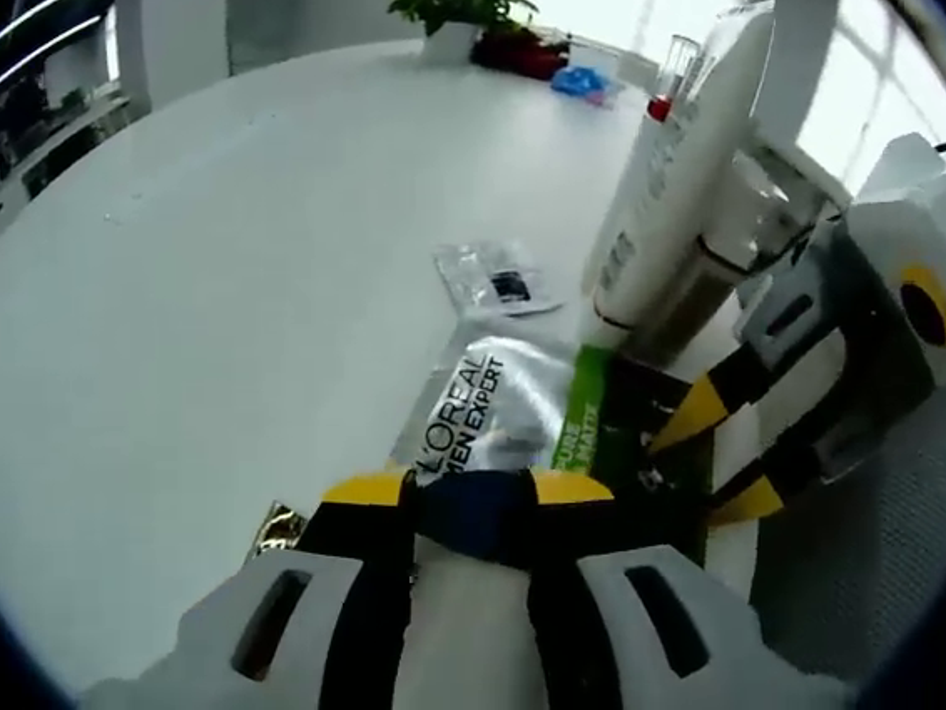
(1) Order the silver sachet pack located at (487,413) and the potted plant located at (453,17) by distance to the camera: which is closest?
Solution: silver sachet pack
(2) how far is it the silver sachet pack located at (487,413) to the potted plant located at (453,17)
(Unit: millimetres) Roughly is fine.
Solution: 908
